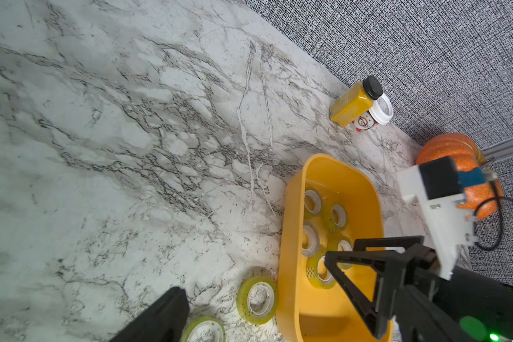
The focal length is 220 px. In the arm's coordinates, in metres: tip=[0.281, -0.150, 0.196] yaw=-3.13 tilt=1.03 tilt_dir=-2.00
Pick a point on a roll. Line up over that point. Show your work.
Roll: pixel (258, 295)
Where the gripper would land: (189, 285)
Gap right in the image ~ 0.082 m
Gap up in the image ~ -0.012 m
Image right, in the arm's axes = (cos(yaw), sin(yaw)) = (cos(-3.13), sin(-3.13)) = (-1.000, -0.012)
Image up, in the arm's axes = (-sin(yaw), cos(yaw)) = (0.012, -1.000)
Move = gap right * image right + gap up * image up = 0.082 * (-1.000, -0.012) + (-0.012) * (0.012, -1.000) = (-0.082, 0.011) m
New position = tip + move = (0.281, -0.150) + (-0.082, 0.011) = (0.199, -0.139) m
Distance to move = sqrt((-0.082)**2 + 0.011**2) = 0.083 m
Lined up already (within 0.02 m)? 0.083 >= 0.02, so no
